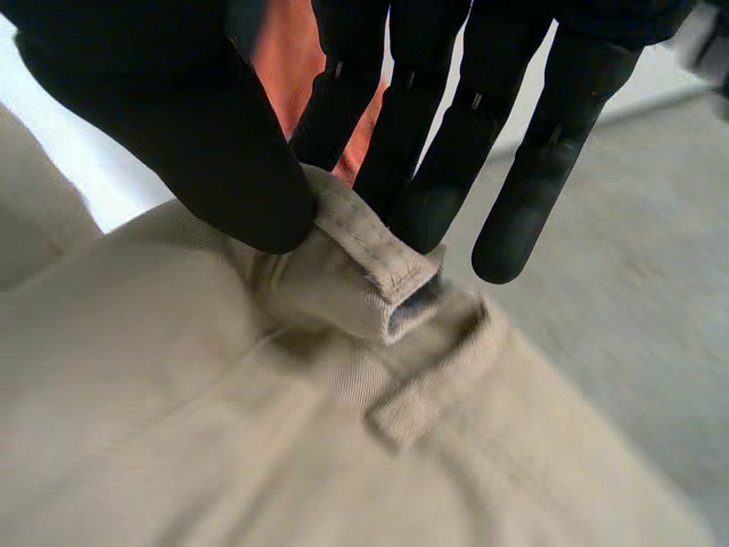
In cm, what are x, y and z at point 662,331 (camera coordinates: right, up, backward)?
(39.8, -8.1, -58.6)

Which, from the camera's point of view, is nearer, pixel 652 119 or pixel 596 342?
pixel 596 342

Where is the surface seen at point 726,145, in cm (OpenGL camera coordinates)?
(57.7, 19.7, -70.2)

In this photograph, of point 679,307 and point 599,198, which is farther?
point 599,198

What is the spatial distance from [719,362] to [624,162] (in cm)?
36.5

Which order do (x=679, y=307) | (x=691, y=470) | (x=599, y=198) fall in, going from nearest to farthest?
(x=691, y=470), (x=679, y=307), (x=599, y=198)

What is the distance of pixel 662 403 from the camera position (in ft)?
1.772

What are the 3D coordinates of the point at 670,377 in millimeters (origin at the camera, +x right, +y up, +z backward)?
(385, -134, -552)

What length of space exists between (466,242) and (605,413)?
345 mm

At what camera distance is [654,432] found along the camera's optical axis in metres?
0.528

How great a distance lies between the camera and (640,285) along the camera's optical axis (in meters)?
0.630

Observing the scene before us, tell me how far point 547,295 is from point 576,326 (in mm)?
64

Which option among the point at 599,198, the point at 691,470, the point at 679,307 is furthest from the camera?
the point at 599,198

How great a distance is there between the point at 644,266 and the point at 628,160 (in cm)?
21.8

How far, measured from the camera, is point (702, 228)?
0.643m

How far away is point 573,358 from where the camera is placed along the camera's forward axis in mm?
608

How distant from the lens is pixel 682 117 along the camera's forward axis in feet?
2.498

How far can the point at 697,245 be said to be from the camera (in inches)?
24.84

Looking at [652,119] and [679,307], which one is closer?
[679,307]

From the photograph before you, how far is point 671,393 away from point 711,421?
0.149 feet

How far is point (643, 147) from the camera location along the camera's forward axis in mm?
759

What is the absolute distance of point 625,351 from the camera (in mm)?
588

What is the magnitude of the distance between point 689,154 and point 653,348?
354 millimetres
